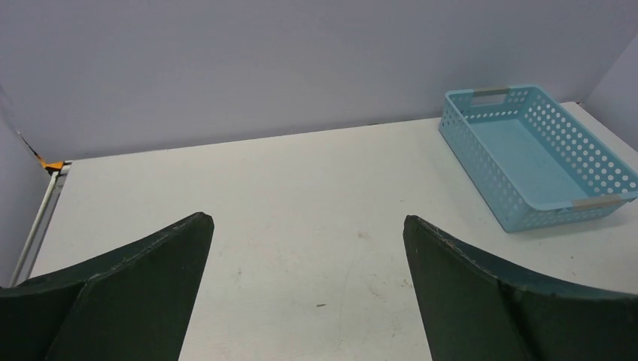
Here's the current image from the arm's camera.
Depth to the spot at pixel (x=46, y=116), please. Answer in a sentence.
From where the picture was taken, the spot at pixel (x=46, y=116) is about 0.537 m away.

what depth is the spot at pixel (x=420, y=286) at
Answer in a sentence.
The depth at the spot at pixel (x=420, y=286) is 0.125 m.

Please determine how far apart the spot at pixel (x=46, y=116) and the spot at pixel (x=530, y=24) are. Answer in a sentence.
A string stretched from the spot at pixel (x=46, y=116) to the spot at pixel (x=530, y=24) would measure 0.871 m.

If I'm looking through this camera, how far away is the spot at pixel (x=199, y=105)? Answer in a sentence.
The spot at pixel (x=199, y=105) appears at a camera distance of 0.580 m.

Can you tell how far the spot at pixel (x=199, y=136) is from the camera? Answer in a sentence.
By my estimate, the spot at pixel (x=199, y=136) is 0.629 m from the camera.

